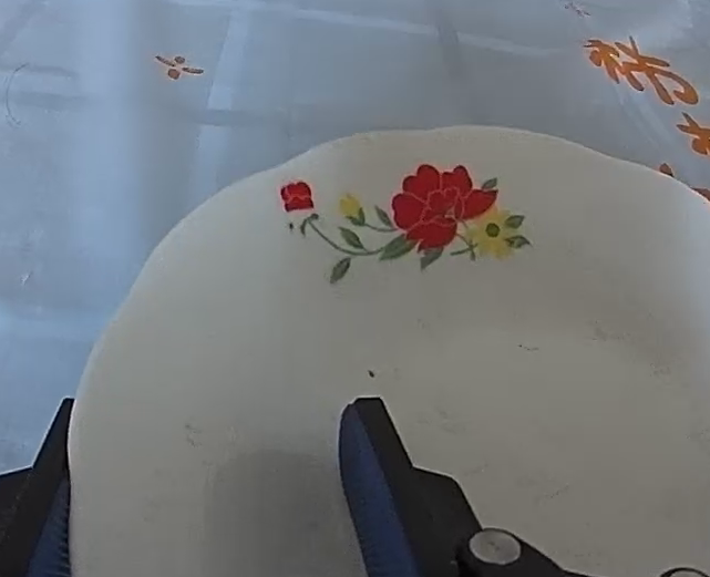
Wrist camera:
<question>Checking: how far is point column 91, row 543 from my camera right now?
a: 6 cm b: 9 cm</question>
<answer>b</answer>
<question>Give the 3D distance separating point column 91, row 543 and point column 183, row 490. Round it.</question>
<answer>2 cm</answer>
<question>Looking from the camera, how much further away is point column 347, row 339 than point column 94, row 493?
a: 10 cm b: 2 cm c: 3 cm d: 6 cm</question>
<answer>d</answer>
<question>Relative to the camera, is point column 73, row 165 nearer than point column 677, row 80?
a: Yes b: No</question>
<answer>a</answer>
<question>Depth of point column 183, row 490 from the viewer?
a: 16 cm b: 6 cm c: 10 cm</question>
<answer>c</answer>
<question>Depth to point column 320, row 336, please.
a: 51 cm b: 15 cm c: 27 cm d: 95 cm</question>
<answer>b</answer>
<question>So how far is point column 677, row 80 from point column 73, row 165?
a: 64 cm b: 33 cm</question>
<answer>b</answer>
